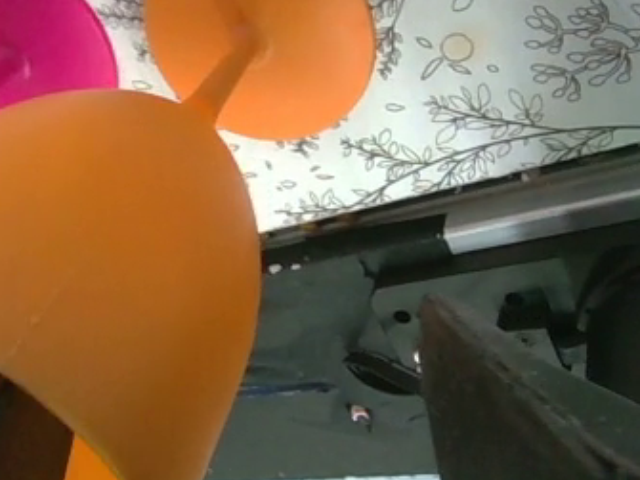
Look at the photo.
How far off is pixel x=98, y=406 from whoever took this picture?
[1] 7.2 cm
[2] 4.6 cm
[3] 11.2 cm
3
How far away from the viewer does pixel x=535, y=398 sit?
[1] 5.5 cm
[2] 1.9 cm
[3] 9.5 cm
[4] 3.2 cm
3
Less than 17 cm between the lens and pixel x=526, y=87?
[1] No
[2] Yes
1
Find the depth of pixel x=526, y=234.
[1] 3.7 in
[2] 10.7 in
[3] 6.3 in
2
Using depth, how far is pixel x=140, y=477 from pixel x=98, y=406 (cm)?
1.2 cm
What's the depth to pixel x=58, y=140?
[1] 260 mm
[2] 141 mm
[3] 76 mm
2
